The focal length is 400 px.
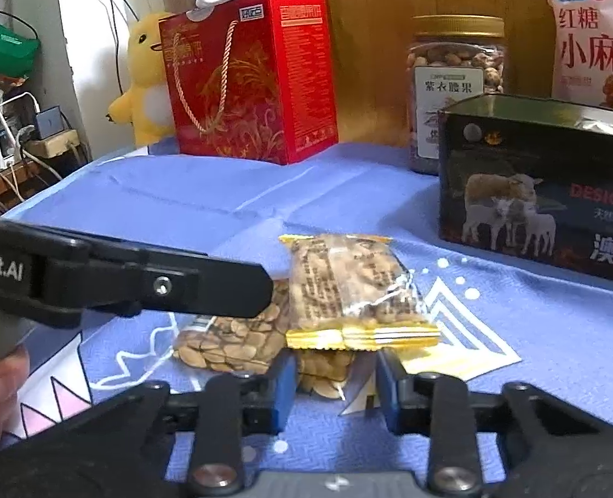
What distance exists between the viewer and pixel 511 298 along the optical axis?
182mm

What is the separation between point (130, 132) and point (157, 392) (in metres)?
0.760

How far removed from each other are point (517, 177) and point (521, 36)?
0.238 m

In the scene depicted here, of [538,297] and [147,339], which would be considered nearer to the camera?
[538,297]

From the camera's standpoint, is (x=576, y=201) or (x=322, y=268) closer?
(x=322, y=268)

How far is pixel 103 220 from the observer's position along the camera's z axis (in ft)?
1.137

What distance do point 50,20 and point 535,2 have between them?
0.831 m

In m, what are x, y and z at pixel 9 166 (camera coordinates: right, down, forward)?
(-0.594, -0.167, 0.639)

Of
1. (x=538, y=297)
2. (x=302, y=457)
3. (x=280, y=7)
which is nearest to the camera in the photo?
(x=302, y=457)

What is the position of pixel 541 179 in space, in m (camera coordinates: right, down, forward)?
(0.127, -0.038, 0.193)

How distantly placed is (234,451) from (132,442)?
0.019 meters

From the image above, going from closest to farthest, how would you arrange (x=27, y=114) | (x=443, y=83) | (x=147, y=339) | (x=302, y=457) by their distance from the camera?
1. (x=302, y=457)
2. (x=147, y=339)
3. (x=443, y=83)
4. (x=27, y=114)

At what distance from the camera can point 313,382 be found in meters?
0.146

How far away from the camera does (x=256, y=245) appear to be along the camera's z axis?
0.266 m

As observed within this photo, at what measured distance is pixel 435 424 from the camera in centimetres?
7.0

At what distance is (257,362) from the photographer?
15.4cm

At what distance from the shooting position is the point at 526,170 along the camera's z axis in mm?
196

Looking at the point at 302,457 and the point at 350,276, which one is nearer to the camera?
the point at 302,457

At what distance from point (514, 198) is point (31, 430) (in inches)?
11.10

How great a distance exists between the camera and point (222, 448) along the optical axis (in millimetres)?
64

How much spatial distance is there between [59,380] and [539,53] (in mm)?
470

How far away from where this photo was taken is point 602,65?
24.4 centimetres

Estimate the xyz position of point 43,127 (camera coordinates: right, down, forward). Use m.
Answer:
(-0.512, -0.236, 0.645)
